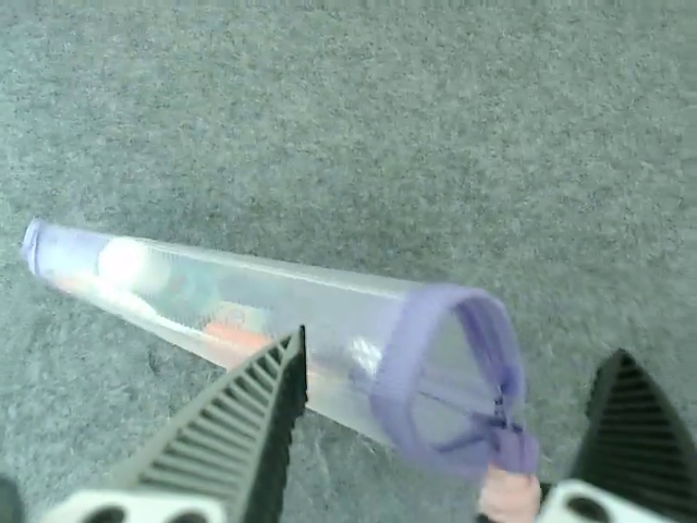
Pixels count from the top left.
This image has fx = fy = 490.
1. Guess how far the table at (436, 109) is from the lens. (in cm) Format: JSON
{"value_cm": 38.2}
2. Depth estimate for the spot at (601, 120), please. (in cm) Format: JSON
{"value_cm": 41.0}
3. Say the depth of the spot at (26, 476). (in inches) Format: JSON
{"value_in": 10.7}
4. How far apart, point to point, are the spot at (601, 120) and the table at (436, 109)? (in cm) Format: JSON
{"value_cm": 14.5}
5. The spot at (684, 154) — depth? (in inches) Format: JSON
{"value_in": 16.6}
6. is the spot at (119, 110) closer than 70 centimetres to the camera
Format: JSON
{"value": true}
